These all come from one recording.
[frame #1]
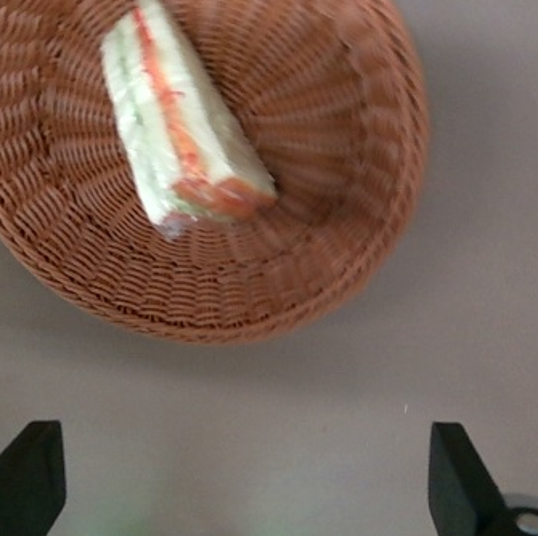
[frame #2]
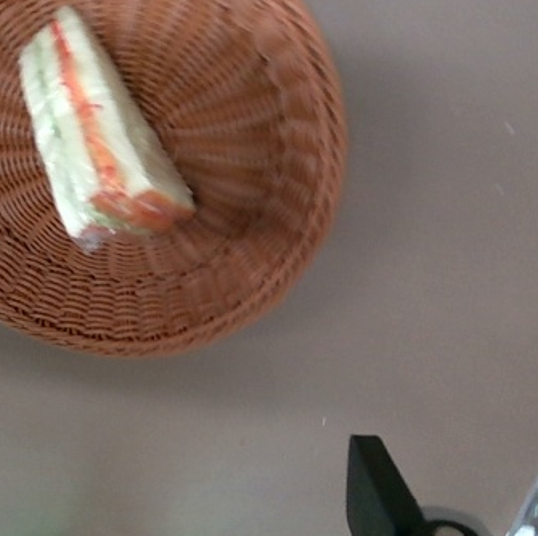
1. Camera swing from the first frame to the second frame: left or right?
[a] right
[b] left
[a]
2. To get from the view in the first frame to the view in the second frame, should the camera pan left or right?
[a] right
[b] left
[a]
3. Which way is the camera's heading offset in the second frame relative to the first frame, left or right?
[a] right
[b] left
[a]
